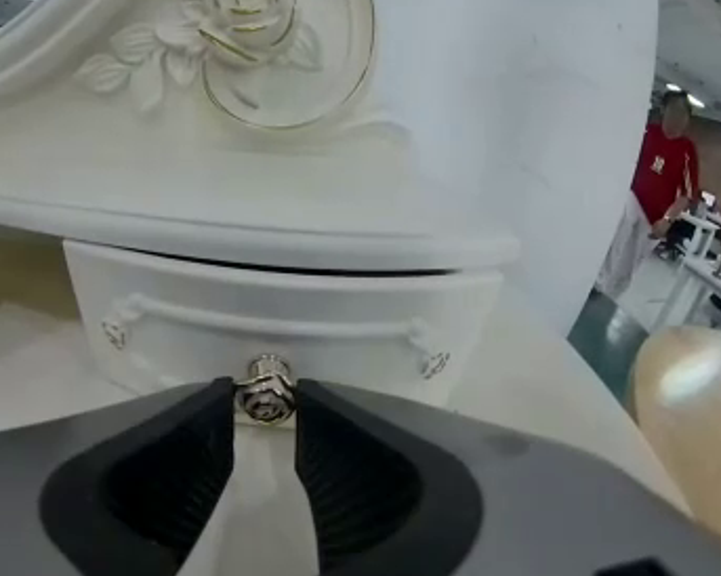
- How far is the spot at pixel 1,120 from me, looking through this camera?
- around 12.6 centimeters
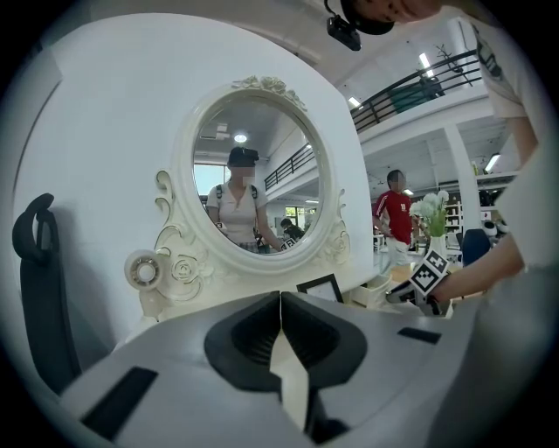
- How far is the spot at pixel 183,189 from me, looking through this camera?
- around 25.3 centimeters
